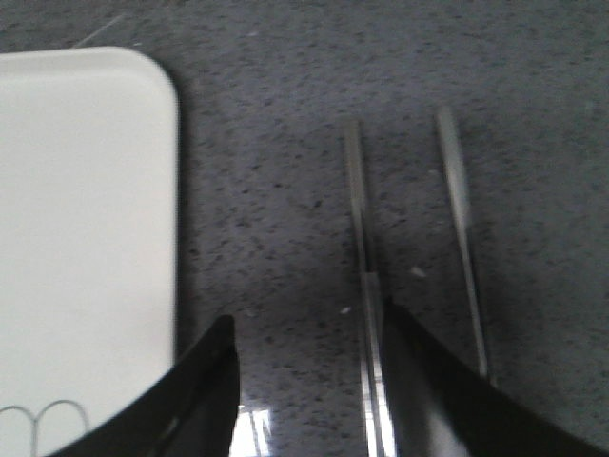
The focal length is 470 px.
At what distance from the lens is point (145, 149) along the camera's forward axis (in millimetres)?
227

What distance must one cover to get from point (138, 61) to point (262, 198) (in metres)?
0.09

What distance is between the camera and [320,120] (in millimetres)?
233

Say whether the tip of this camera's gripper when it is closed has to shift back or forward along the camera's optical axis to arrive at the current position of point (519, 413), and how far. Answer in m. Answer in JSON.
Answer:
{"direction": "back", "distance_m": 0.047}

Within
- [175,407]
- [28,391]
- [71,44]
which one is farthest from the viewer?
[71,44]

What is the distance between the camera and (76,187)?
223mm

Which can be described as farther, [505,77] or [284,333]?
[505,77]

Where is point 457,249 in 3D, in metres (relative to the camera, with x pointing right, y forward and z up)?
(0.073, 0.222, -0.015)

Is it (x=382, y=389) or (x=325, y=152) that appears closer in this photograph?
(x=382, y=389)

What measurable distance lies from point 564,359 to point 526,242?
5.5cm

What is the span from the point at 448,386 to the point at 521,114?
7.68 inches

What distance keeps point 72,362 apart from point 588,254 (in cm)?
24.1

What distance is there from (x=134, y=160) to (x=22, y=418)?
0.404 ft

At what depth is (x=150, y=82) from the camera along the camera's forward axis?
0.740 ft

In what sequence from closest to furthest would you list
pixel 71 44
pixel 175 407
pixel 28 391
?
pixel 175 407, pixel 28 391, pixel 71 44

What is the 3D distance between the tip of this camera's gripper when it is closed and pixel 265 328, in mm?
101

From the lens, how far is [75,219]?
220 millimetres

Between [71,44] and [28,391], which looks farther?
[71,44]

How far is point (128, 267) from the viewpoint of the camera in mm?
217

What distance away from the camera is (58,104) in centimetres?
23.0

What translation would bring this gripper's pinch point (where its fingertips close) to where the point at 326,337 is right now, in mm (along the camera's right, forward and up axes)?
(9, 97, -23)

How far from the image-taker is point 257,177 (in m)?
0.23

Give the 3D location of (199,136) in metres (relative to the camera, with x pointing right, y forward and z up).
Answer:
(-0.050, 0.230, 0.040)

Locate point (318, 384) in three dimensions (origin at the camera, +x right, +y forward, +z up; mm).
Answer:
(7, 210, -74)

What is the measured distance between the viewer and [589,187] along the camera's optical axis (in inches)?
8.98

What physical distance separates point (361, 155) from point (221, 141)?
6.9 centimetres

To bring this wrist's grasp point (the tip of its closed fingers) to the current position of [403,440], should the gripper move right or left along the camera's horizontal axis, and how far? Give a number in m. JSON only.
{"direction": "right", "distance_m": 0.018}
